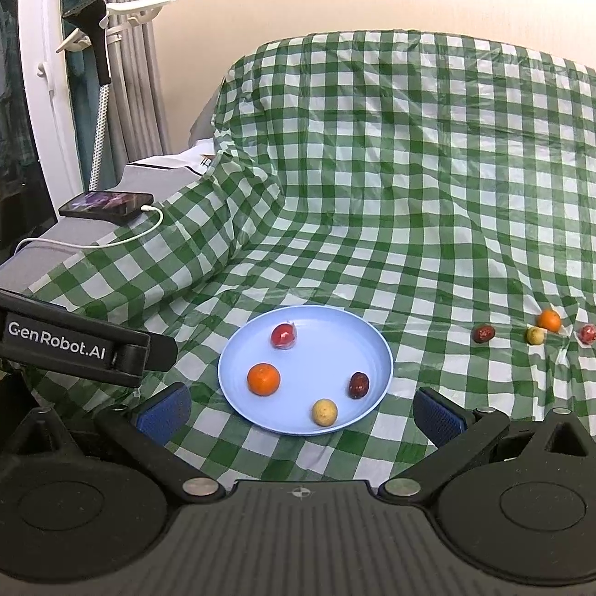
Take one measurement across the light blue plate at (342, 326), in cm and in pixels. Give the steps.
Physical size ≈ 20.0 cm
Edge pixels: (217, 370), (393, 370)
Size in the image = 393 - 217 = 176 px
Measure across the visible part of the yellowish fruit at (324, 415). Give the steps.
Physical size ≈ 2.9 cm
Edge pixels: (324, 399), (324, 427)
Size in the image = 427 - 399 = 28 px
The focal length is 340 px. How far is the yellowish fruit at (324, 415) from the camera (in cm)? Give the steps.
Distance from the camera = focal length × physical size / size in the image = 340 × 2.9 / 28 = 35.2 cm
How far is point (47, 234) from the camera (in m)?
0.393
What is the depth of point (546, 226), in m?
0.529
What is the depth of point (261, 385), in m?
0.368
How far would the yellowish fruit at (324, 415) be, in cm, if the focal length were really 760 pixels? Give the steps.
Distance from the camera = focal length × physical size / size in the image = 760 × 2.9 / 28 = 78.7 cm
